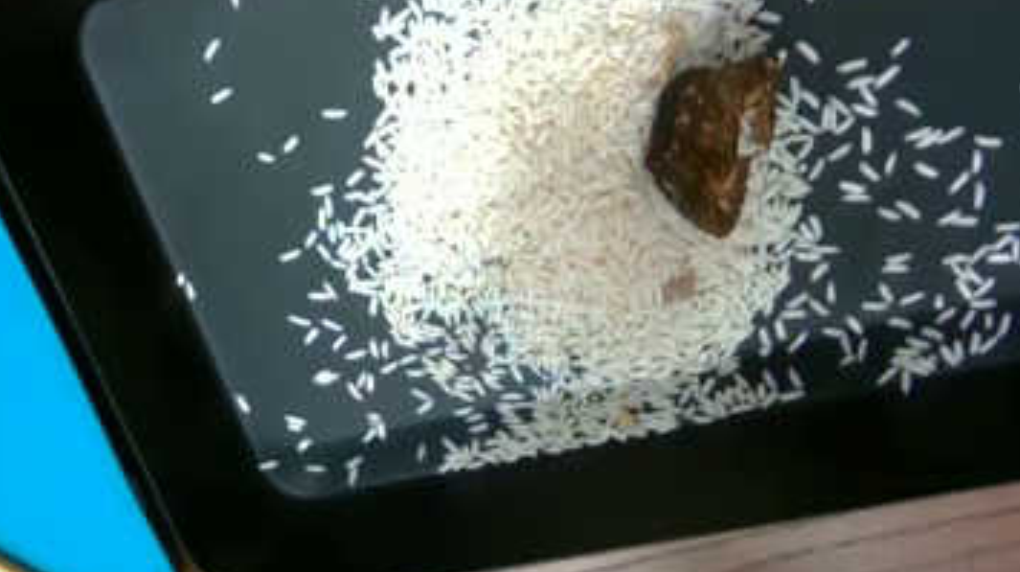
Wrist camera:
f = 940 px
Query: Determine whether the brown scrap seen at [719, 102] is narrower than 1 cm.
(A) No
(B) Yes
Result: A
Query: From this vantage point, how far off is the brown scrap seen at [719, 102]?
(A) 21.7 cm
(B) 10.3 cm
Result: A
